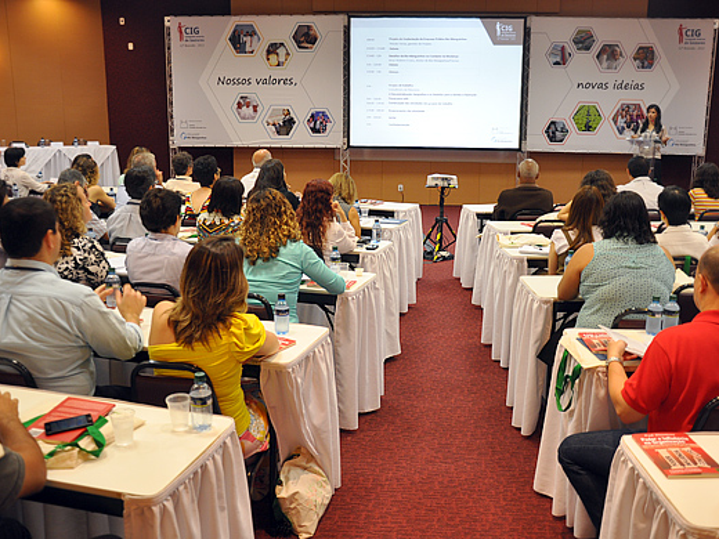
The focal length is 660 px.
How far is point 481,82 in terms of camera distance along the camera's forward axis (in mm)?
10699

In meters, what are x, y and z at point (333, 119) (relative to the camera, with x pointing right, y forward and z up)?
(-0.43, 11.12, 2.54)

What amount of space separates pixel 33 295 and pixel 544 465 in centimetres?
231

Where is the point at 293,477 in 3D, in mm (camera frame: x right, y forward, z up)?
(-285, 2872, -907)

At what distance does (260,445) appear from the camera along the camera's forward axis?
2.73 metres

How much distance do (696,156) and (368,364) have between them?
907cm

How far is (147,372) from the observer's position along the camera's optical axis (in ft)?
9.06

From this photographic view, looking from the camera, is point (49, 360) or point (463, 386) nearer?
point (49, 360)

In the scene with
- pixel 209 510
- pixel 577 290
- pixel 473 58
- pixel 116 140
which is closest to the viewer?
pixel 209 510

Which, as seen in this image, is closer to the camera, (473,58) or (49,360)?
(49,360)

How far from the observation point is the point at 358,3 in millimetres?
11194

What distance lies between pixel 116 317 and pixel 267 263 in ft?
3.81

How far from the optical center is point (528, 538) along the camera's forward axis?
280cm

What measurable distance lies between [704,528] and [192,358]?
67.4 inches

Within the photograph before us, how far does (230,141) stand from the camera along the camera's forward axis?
452 inches

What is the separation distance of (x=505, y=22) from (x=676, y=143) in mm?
3377

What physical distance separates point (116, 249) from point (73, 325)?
235 cm

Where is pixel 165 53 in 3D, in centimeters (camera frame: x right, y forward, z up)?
(-354, 1209, 395)

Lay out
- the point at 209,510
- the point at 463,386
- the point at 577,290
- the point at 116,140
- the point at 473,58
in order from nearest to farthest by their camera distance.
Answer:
the point at 209,510
the point at 577,290
the point at 463,386
the point at 473,58
the point at 116,140

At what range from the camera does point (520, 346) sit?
376 centimetres

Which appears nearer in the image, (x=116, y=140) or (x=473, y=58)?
(x=473, y=58)

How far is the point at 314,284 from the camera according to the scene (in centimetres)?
386

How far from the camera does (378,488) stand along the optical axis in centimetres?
321
